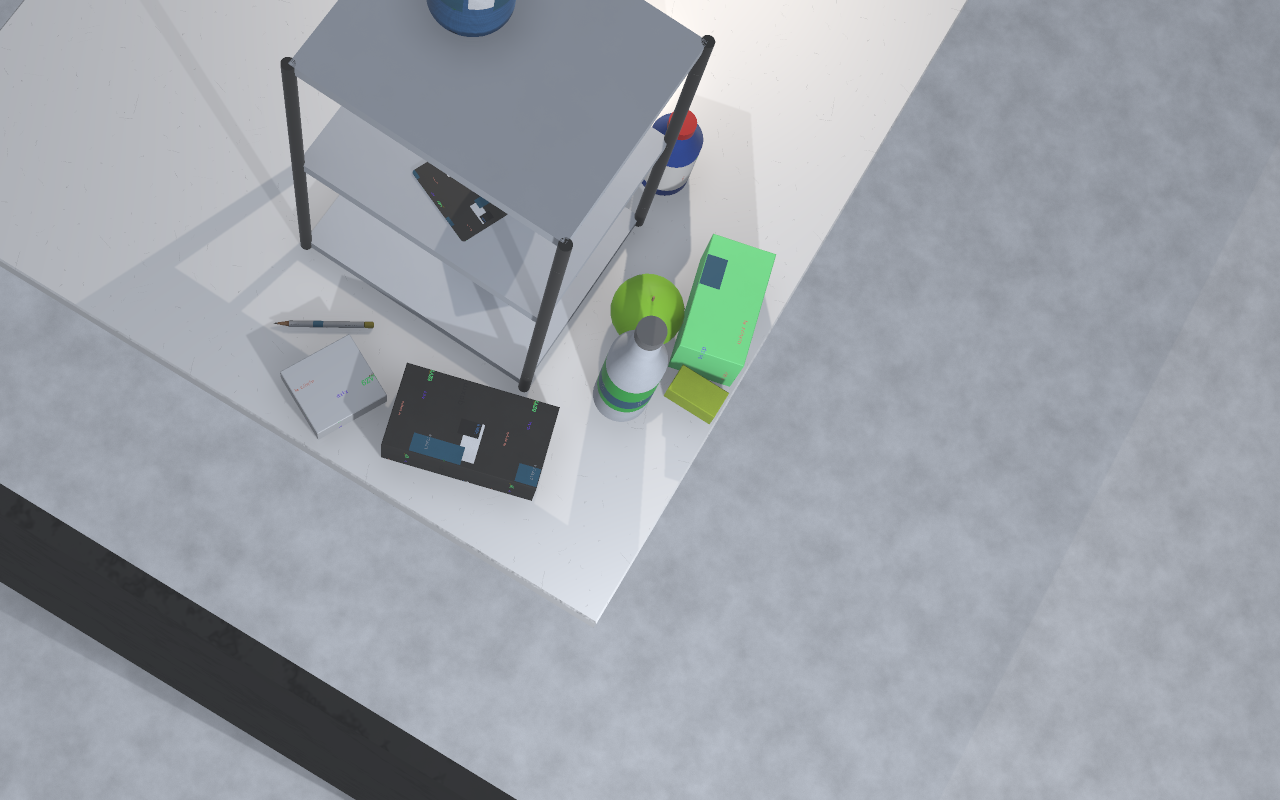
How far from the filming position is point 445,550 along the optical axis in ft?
8.72

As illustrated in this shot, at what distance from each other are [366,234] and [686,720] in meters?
1.01

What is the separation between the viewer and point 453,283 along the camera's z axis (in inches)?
76.86

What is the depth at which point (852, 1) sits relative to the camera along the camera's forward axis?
2124 mm

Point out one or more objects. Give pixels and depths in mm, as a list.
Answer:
- box [333, 386]: 1893 mm

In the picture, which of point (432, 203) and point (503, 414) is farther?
point (503, 414)

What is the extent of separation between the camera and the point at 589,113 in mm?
1560

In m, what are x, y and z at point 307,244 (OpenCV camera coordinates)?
(-0.352, -0.164, 1.940)

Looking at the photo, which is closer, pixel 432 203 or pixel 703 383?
pixel 432 203

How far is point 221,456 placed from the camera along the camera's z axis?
2.65 m

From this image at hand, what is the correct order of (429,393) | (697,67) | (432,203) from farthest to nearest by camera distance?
(429,393) > (432,203) > (697,67)

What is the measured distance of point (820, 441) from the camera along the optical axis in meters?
2.78

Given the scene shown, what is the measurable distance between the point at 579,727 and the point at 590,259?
2.921 feet

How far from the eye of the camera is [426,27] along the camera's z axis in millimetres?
1560

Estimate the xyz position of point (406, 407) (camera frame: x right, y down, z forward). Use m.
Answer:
(-0.237, 0.008, 1.865)

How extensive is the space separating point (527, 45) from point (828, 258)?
1.35 metres

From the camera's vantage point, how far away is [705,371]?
1955 mm

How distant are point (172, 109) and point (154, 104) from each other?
0.02 metres
